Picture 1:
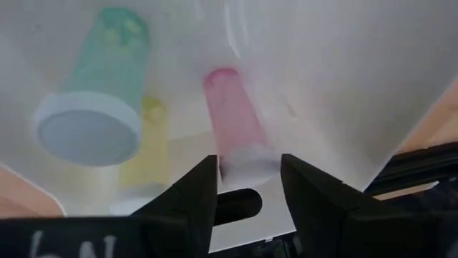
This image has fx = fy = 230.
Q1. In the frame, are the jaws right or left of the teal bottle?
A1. right

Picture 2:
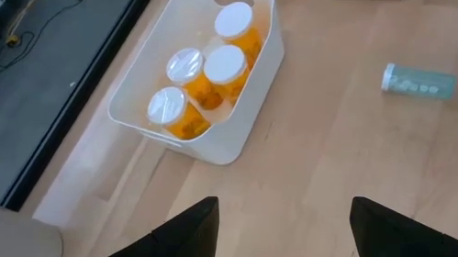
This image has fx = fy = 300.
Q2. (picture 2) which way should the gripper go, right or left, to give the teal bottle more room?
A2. left

